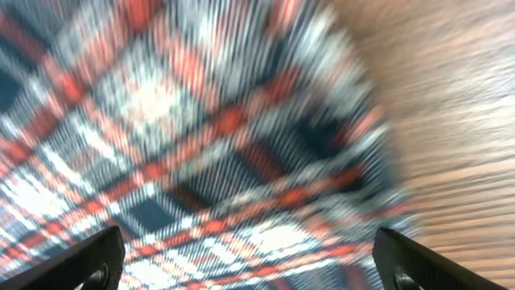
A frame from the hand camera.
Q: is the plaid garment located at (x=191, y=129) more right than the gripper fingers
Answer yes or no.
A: no
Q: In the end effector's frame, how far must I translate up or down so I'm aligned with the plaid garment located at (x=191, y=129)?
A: You'd move 3.9 centimetres up.
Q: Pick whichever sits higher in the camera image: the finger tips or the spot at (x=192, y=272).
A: The finger tips are higher in the camera image.
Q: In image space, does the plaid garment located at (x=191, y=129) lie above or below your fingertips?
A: The plaid garment located at (x=191, y=129) appears above the fingertips in the image.
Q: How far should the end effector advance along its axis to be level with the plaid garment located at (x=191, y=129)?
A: 1.1 centimetres in the pointing direction.
